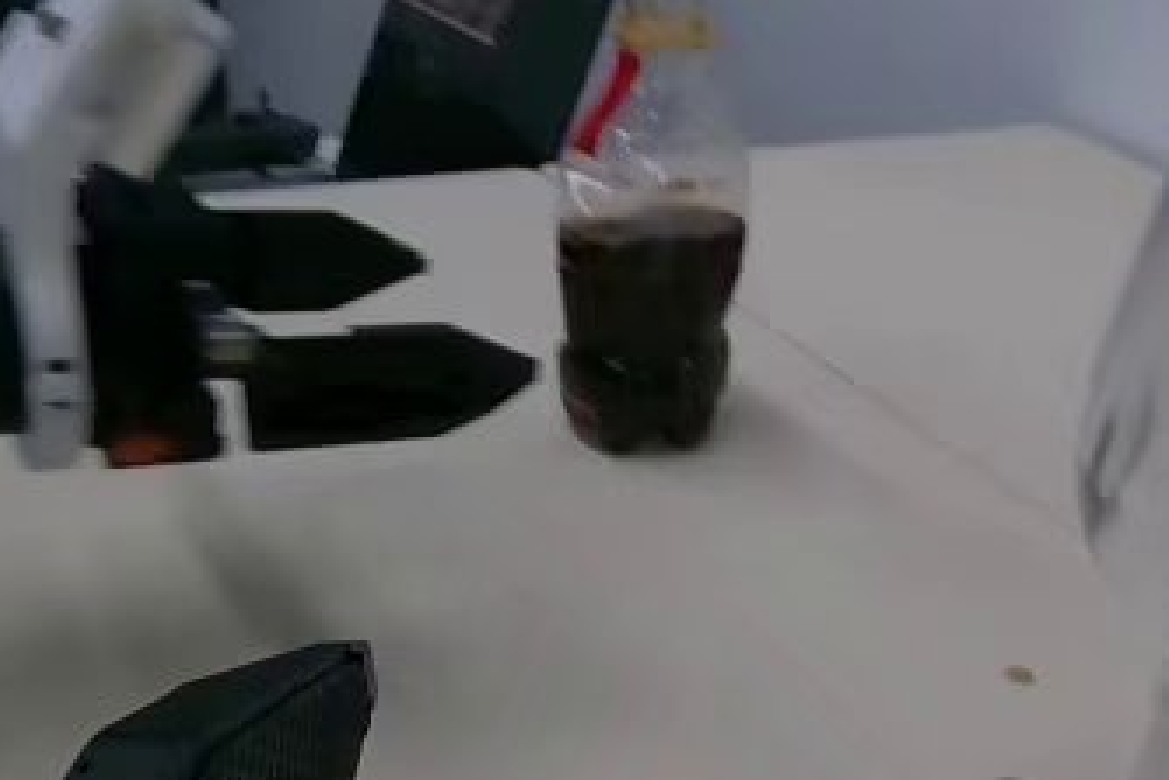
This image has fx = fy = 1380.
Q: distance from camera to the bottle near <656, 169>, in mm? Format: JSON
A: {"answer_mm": 440}
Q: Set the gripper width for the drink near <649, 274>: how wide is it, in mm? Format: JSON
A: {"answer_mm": 53}
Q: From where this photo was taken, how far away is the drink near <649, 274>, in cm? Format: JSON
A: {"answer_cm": 45}
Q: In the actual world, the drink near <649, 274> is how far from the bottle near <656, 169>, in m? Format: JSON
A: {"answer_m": 0.03}
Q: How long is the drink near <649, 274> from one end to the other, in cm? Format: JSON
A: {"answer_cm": 8}
